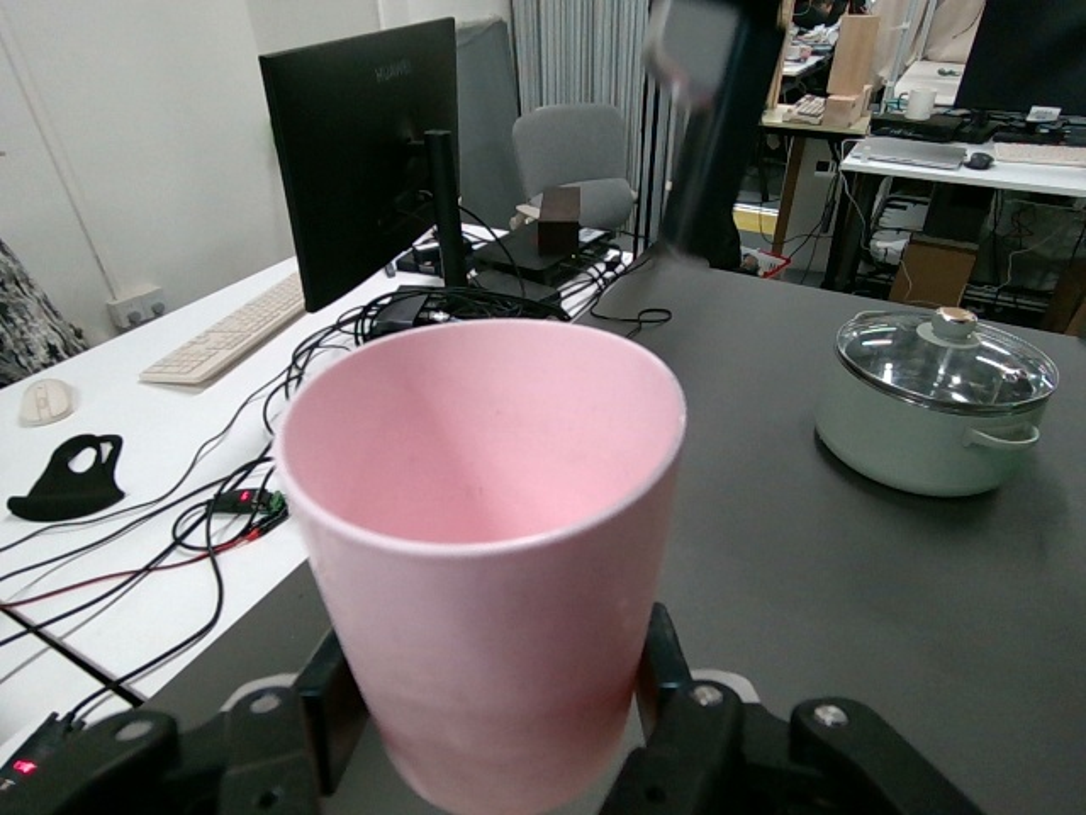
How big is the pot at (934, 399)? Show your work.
Actual size ~ 22.2 cm
Edges: (907, 491), (962, 309)
Size in pixels = sqrt((962 - 907)**2 + (491 - 309)**2) = 190 px
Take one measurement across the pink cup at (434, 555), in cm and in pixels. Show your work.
Actual size ~ 5.8 cm
Edges: (305, 534), (653, 591)
Size in pixels = sqrt((653 - 305)**2 + (591 - 534)**2) = 353 px
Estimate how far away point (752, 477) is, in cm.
81.7
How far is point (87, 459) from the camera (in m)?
0.88
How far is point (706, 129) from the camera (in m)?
0.24
